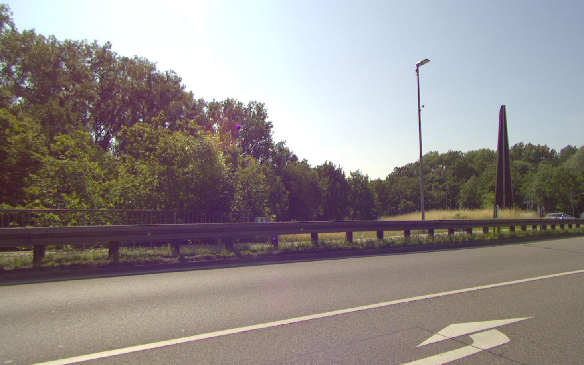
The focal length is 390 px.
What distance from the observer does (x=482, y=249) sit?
13.1 m

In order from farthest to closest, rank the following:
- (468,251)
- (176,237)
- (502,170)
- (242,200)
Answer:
1. (502,170)
2. (242,200)
3. (468,251)
4. (176,237)

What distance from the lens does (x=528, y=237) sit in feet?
58.2

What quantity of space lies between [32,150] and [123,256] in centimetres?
1302

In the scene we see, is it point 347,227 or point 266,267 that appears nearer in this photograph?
point 266,267

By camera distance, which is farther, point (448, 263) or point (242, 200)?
point (242, 200)

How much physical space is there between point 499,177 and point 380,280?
139 ft

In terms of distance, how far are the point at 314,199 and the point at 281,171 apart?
869cm

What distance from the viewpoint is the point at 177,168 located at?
11788 millimetres

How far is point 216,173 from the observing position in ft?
42.1

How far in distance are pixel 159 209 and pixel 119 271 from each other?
4.53 metres

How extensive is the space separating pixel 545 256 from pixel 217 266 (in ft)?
32.2

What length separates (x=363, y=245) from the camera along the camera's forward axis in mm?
11190

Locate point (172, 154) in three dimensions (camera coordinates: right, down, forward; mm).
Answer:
(-3636, -808, 11699)

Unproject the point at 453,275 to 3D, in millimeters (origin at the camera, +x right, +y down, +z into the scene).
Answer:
(3379, 1879, 8470)

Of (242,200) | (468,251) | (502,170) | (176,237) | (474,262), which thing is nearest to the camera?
(176,237)

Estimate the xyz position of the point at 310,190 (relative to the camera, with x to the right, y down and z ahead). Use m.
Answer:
(3.29, 1.50, 74.36)

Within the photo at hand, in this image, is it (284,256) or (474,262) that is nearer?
(284,256)

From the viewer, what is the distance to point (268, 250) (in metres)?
9.34

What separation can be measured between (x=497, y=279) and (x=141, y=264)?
714cm

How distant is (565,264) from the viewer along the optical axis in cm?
1085

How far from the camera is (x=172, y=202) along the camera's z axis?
42.3ft

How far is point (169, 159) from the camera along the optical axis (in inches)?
447
